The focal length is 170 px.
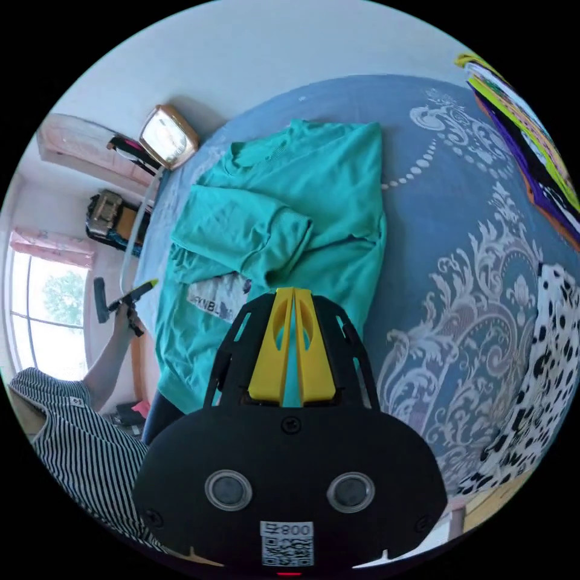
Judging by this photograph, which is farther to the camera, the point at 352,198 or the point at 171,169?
the point at 171,169

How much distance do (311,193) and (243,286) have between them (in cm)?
25.7

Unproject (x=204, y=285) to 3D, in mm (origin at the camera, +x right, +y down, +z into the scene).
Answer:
(-261, -27, 461)

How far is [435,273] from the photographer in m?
0.203

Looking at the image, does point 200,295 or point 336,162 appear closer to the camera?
point 336,162

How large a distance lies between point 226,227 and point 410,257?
17.83 inches

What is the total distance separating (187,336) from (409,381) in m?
0.572

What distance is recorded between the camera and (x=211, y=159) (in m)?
0.642

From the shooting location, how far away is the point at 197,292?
473mm

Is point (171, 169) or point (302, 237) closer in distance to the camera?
point (302, 237)

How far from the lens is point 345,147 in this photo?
0.897 feet

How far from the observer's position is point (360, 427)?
4.3cm

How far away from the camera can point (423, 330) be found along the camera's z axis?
204mm

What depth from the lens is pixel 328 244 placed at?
283 millimetres

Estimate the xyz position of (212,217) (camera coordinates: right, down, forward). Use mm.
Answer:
(-264, -252, 487)

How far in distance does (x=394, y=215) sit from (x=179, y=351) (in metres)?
0.682

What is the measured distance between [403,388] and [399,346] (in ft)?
0.223

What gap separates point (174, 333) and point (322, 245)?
56.7cm

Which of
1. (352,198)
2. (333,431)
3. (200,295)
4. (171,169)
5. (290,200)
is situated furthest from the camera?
(171,169)

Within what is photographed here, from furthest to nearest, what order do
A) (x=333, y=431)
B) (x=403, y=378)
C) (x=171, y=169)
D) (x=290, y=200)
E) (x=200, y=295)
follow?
(x=171, y=169) > (x=200, y=295) > (x=290, y=200) > (x=403, y=378) > (x=333, y=431)

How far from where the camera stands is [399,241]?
0.778 ft

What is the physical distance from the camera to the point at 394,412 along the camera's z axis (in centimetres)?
20.1

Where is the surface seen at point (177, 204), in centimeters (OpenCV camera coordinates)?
(-66.3, -51.7, 76.0)
